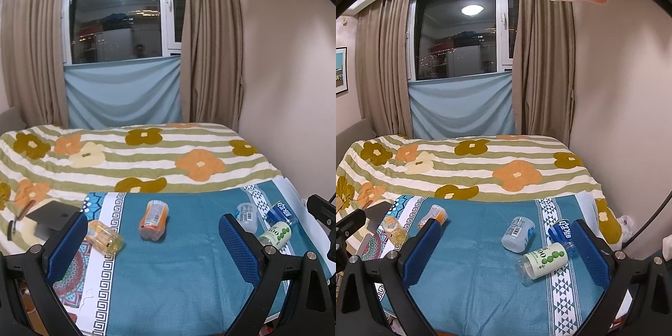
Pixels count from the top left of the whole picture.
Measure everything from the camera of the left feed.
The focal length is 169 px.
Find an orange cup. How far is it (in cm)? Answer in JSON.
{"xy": [154, 224], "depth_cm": 35.4}
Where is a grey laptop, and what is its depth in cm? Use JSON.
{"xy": [53, 216], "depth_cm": 57.6}
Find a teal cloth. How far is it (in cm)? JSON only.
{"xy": [169, 273], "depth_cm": 30.8}
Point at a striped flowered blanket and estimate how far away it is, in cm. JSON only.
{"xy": [128, 161], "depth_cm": 97.0}
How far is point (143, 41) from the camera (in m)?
1.207
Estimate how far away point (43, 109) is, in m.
1.230
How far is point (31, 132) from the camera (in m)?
1.079
